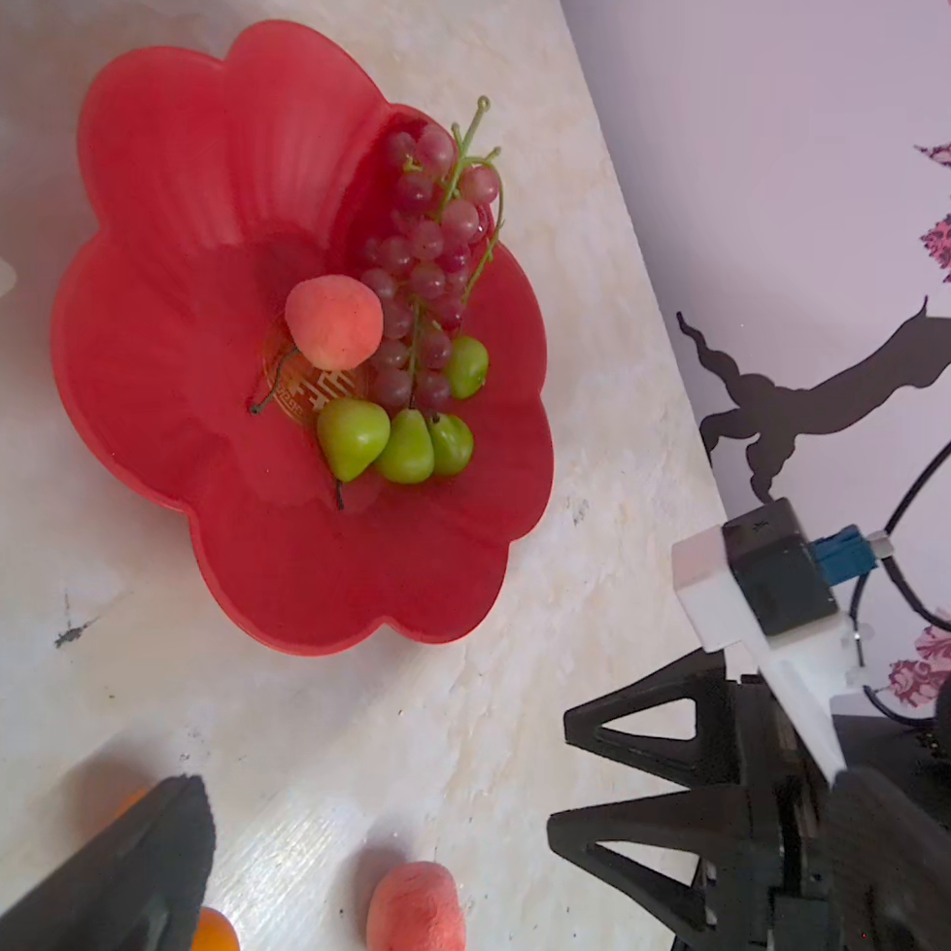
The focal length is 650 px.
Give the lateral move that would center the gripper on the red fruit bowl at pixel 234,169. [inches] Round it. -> left by 5 in
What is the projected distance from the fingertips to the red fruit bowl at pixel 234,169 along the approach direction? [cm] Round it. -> ~24 cm
